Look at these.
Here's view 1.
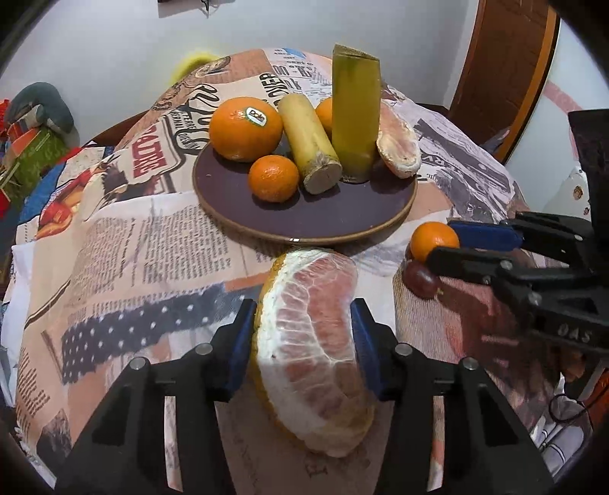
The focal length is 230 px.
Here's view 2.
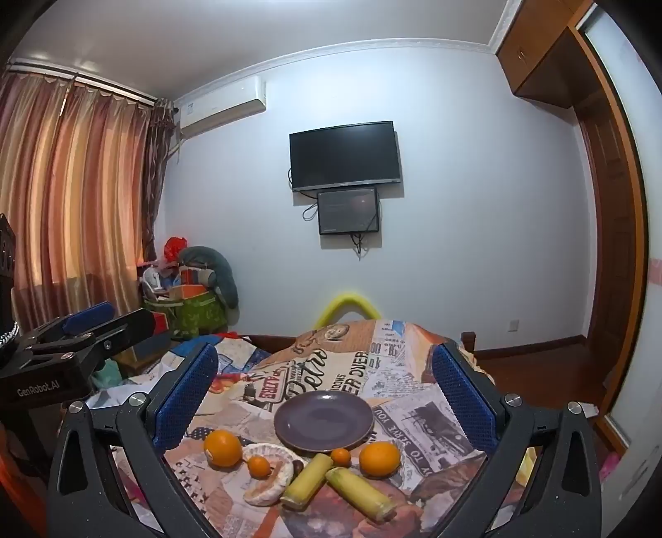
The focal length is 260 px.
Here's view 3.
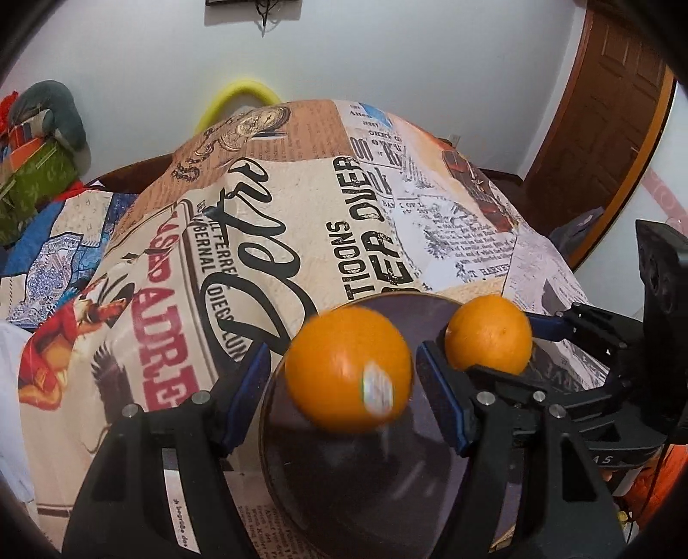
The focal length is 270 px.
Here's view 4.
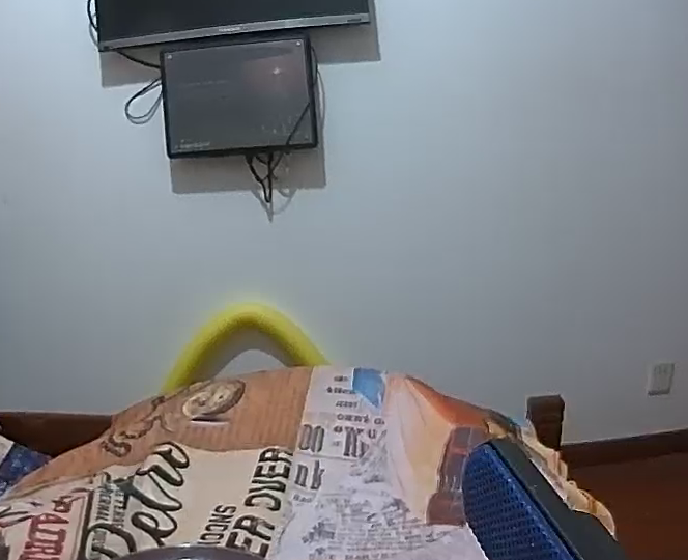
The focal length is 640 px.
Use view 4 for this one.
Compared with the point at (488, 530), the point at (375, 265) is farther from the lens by 162.4 centimeters.
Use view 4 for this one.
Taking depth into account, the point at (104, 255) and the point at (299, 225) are 55.8 centimeters apart.
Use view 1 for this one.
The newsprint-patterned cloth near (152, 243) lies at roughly 14.4 centimeters from the camera.
